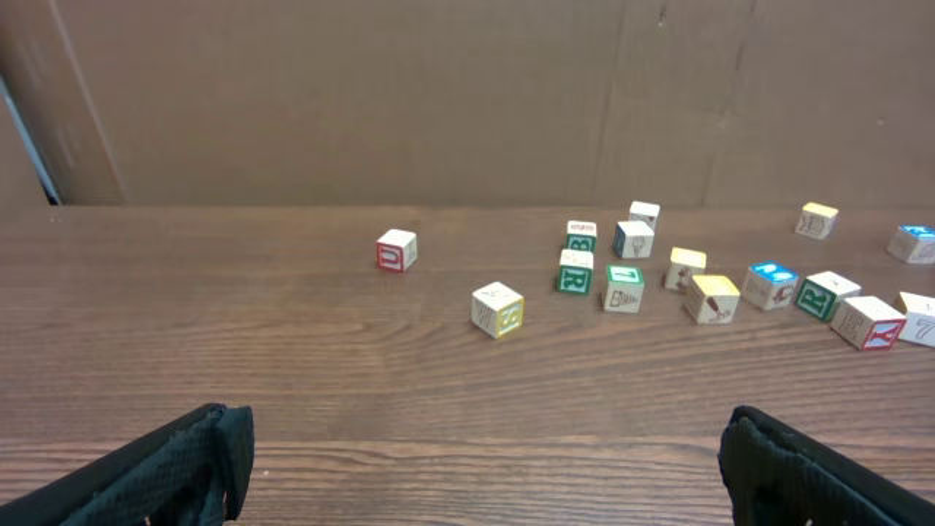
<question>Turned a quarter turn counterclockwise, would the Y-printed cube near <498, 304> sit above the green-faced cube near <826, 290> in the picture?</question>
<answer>no</answer>
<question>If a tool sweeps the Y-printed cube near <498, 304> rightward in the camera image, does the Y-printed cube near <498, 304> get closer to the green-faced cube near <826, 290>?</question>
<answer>yes</answer>
